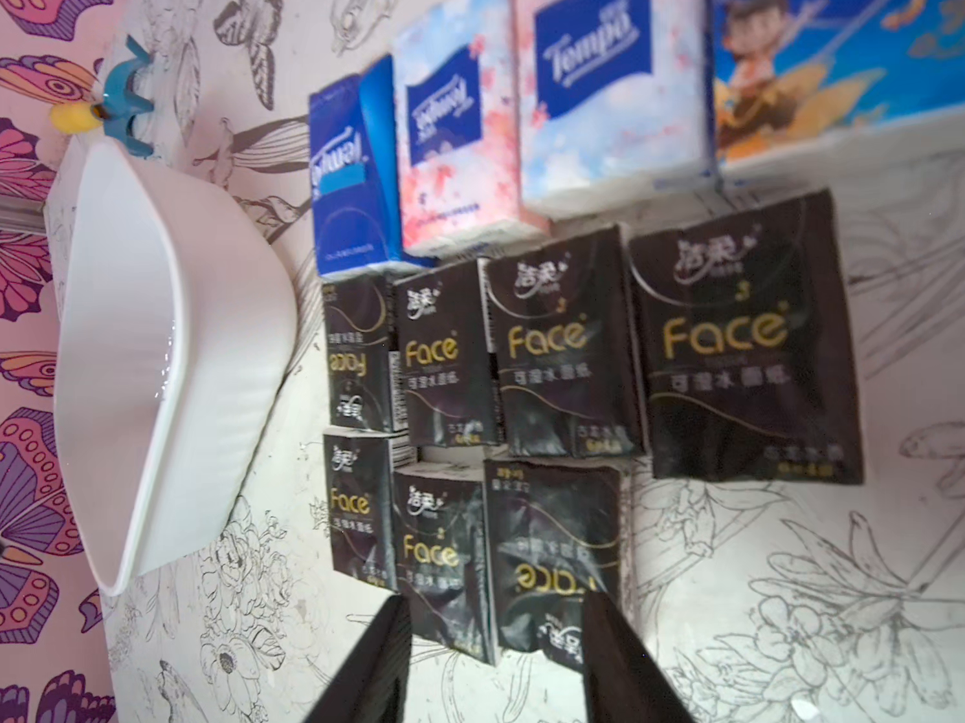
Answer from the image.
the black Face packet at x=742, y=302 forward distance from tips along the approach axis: 3.8 cm.
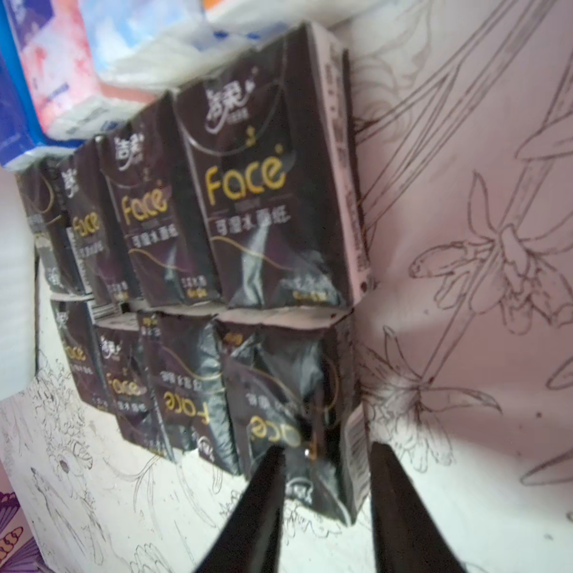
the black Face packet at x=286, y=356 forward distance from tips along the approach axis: 1.3 cm.
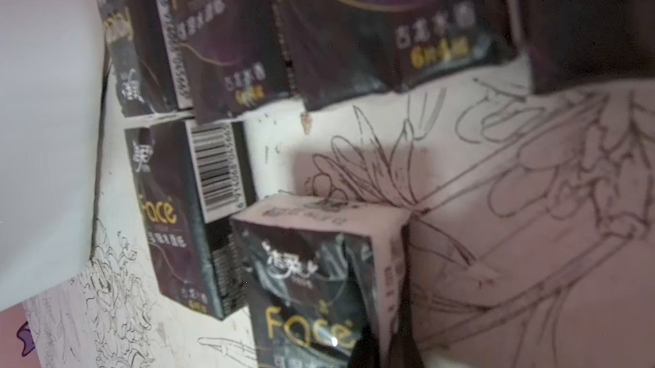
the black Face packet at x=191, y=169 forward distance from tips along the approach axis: 4.1 cm.
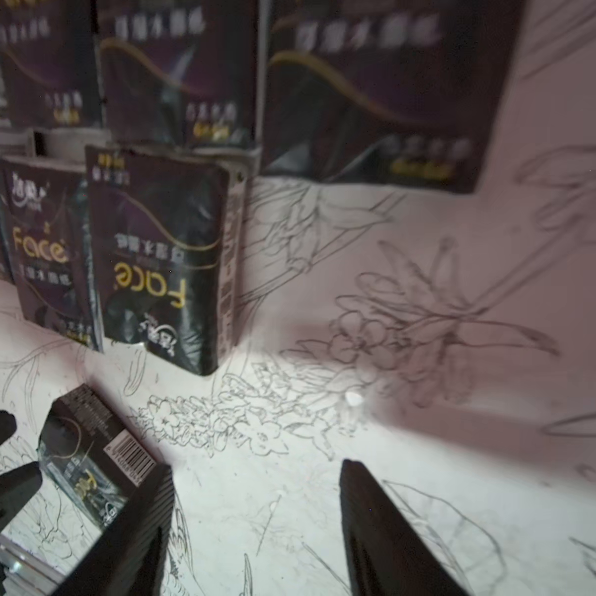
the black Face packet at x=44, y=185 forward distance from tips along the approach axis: 5.3 cm.
